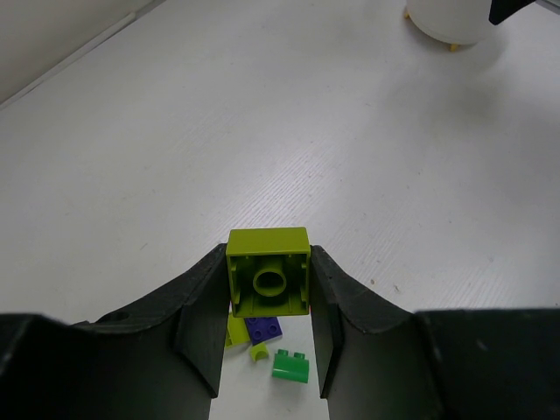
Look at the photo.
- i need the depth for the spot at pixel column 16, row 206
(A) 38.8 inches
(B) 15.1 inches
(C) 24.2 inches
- (B)
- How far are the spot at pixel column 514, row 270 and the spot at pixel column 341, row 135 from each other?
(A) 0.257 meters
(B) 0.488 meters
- (A)
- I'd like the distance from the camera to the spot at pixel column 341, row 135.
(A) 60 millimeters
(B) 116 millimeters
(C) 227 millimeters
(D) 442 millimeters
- (D)
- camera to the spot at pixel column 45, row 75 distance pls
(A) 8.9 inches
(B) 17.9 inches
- (B)
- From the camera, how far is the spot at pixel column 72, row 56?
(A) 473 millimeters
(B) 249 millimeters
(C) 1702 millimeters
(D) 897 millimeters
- (A)
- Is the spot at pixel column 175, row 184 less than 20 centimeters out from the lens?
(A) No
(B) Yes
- (A)
